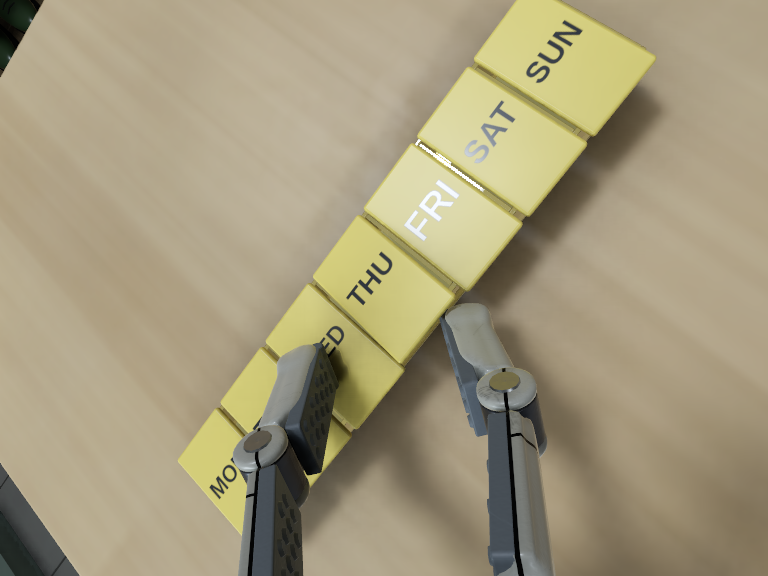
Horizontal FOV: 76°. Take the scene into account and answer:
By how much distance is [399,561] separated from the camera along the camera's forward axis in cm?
16.1

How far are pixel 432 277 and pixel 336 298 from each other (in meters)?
0.030

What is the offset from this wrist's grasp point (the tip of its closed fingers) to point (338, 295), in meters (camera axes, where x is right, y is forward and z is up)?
(-0.014, 0.017, 0.021)

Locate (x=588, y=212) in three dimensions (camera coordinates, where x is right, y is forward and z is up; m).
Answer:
(0.061, 0.147, 0.023)

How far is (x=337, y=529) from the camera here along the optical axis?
16.8 cm

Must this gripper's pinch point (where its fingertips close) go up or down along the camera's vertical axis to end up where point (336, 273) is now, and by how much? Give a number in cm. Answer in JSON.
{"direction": "up", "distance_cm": 2.8}

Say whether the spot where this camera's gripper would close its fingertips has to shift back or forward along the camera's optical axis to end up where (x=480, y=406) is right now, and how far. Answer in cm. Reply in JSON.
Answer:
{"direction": "back", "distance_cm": 2.6}

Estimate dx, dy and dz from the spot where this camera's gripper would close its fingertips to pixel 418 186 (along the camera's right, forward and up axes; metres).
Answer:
(0.009, 0.013, 0.053)

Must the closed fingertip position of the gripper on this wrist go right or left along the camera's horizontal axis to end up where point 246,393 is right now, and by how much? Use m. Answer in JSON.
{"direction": "left", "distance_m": 0.044}

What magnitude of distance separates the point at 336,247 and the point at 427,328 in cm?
3.8

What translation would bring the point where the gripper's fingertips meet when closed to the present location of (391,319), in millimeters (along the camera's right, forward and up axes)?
(1, 8, 15)

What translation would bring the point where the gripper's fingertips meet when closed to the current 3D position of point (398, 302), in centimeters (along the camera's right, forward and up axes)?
(0.3, 0.8, 2.0)

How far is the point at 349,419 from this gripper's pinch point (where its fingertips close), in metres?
0.025

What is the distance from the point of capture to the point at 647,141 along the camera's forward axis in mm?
143

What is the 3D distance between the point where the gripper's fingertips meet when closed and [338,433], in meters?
0.030

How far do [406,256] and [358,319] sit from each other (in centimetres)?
2.3

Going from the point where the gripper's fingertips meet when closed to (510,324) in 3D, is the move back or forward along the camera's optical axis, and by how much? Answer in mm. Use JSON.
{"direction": "forward", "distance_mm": 26}

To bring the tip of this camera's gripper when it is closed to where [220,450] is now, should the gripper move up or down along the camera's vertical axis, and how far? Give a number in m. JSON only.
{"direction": "down", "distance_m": 0.028}

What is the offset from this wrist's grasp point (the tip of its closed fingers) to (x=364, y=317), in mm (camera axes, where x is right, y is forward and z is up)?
(-6, 12, 15)

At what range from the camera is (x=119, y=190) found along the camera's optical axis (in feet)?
0.674
